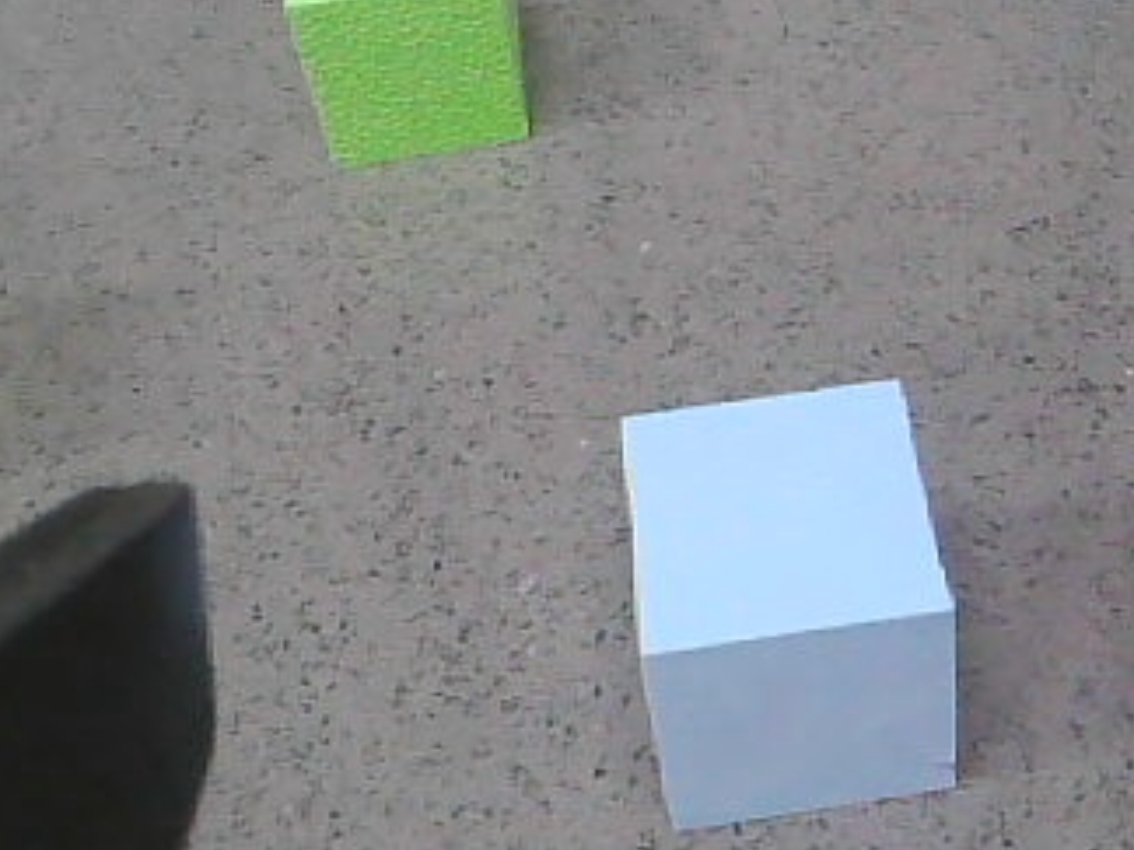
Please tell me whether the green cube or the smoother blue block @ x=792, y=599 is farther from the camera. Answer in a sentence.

I'd go with the green cube.

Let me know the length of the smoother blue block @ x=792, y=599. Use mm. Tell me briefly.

About 82 mm, I think.

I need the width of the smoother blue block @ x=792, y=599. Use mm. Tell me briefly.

About 57 mm across.

